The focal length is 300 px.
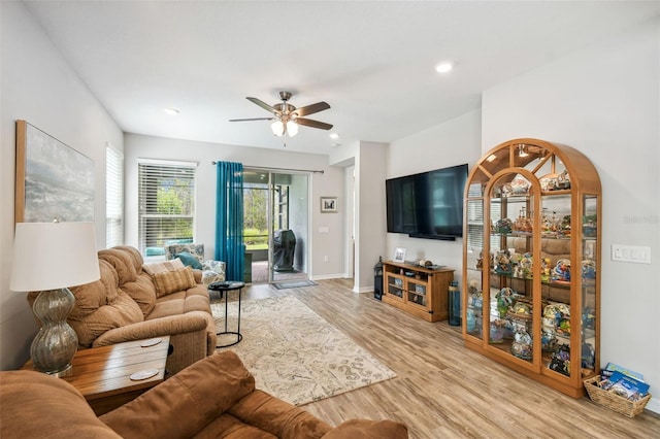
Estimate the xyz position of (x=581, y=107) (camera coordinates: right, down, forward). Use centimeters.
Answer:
(203, -90, 246)

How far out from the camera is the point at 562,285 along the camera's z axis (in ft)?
7.86

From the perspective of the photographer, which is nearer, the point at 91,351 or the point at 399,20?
the point at 91,351

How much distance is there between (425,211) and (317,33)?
293cm

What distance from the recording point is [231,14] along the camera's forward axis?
2.04 meters

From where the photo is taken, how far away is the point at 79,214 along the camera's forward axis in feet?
9.25

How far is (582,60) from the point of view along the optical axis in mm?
2451

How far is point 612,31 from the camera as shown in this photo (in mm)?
2221

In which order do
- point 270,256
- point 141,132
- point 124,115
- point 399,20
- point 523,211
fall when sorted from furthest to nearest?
point 270,256, point 141,132, point 124,115, point 523,211, point 399,20

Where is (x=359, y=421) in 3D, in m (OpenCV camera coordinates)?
(0.09, 0.61, 0.92)

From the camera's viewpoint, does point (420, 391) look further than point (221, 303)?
No

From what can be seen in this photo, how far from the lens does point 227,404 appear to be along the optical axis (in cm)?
128

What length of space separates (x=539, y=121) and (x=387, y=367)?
8.50ft

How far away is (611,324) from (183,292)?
4095 mm

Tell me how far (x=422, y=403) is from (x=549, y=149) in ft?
7.20

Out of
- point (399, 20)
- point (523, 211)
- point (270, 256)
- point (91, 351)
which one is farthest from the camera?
point (270, 256)

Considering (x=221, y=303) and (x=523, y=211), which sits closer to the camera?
(x=523, y=211)

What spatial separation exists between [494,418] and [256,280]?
4905mm

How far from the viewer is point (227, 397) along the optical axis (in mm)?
1283

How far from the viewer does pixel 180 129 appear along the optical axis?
4.73 meters

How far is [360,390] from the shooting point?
2.37m

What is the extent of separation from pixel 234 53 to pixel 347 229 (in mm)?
4672

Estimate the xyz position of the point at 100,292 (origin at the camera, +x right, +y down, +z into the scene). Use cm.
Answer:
(-157, 50, 209)
